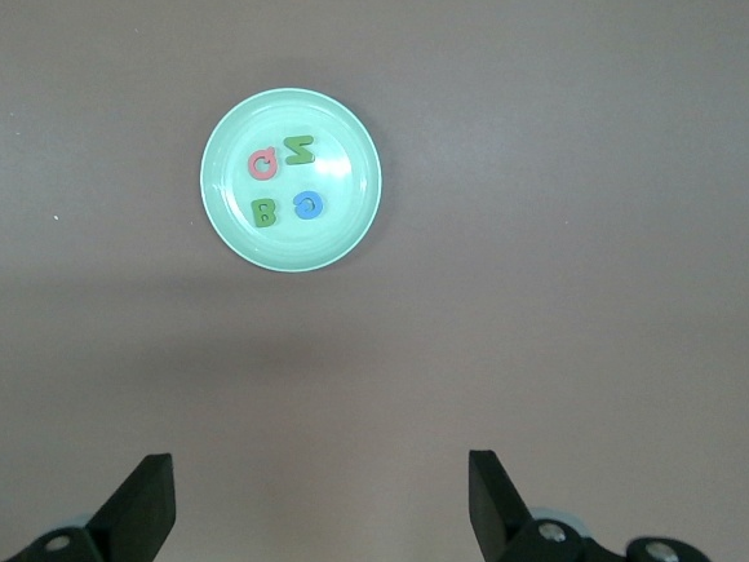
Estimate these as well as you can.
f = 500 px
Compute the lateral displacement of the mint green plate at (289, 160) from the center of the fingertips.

Left: 58mm.

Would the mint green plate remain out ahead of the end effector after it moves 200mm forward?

Yes.

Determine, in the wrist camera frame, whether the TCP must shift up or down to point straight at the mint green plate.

Up.

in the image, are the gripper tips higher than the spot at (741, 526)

Yes.

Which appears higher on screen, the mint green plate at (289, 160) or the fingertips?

The mint green plate at (289, 160).

